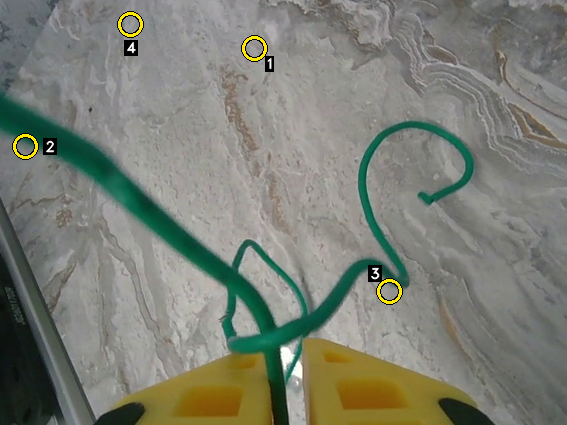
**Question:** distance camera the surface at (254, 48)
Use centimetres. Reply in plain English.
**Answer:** The surface at (254, 48) sits about 23.9 cm away.

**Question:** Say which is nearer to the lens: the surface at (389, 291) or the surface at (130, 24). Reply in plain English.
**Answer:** The surface at (389, 291) is nearer.

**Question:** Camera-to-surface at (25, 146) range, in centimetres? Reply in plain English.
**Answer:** About 38.1 cm from the camera.

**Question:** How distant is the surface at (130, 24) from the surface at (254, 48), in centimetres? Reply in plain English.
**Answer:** approx 15.5 cm

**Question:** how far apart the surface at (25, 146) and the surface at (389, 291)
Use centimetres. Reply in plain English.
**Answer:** Just about 38.1 cm.

